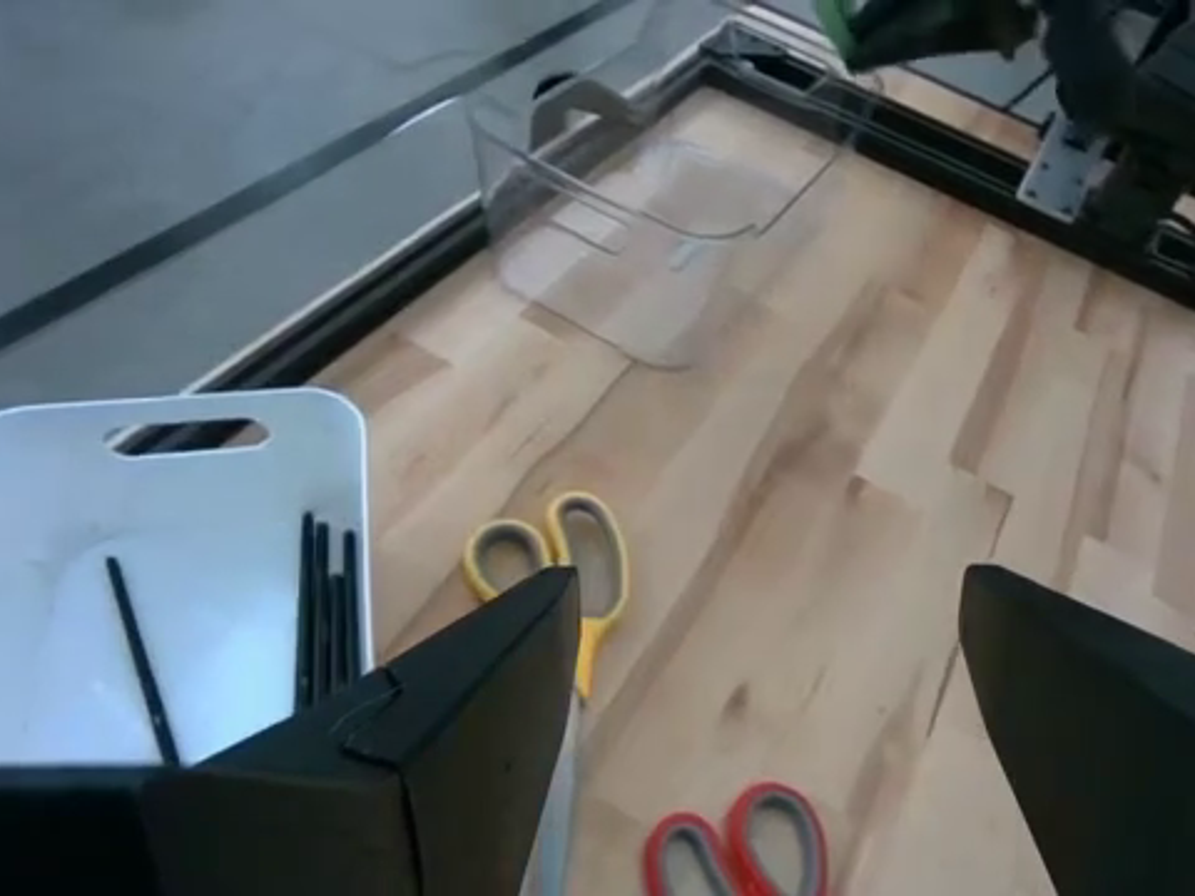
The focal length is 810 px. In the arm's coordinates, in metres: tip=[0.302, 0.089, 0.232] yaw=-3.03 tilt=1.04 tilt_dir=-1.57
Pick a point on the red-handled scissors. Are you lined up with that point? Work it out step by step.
Red-handled scissors: pixel (728, 854)
Where the gripper would land, going straight down: below the image
Offset right in the image ≈ 0.044 m
Offset up in the image ≈ 0.024 m
Image right, in the arm's axes = (cos(yaw), sin(yaw)) = (cos(-3.03), sin(-3.03)) = (-0.994, -0.111)
Image up, in the arm's axes = (-sin(yaw), cos(yaw)) = (0.111, -0.994)
Move = offset right × image right + offset up × image up = 0.044 × (-0.994, -0.111) + 0.024 × (0.111, -0.994) = (-0.041, -0.029) m
Goal = tip + move = (0.302, 0.089) + (-0.041, -0.029) = (0.261, 0.060) m
Length of the move = √((-0.041)² + (-0.029)²) = 0.050 m
Lined up (within 0.02 m)? 0.050 ≥ 0.02, so no
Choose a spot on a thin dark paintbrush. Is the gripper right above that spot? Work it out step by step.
Thin dark paintbrush: pixel (113, 568)
Where the gripper would land, going straight down: below the image
Offset right in the image ≈ -0.223 m
Offset up in the image ≈ 0.124 m
Image right, in the arm's axes = (cos(yaw), sin(yaw)) = (cos(-3.03), sin(-3.03)) = (-0.994, -0.111)
Image up, in the arm's axes = (-sin(yaw), cos(yaw)) = (0.111, -0.994)
Move = offset right × image right + offset up × image up = -0.223 × (-0.994, -0.111) + 0.124 × (0.111, -0.994) = (0.235, -0.099) m
Goal = tip + move = (0.302, 0.089) + (0.235, -0.099) = (0.537, -0.010) m
Length of the move = √(0.235² + (-0.099)²) = 0.255 m
Lined up (within 0.02 m)? 0.255 ≥ 0.02, so no
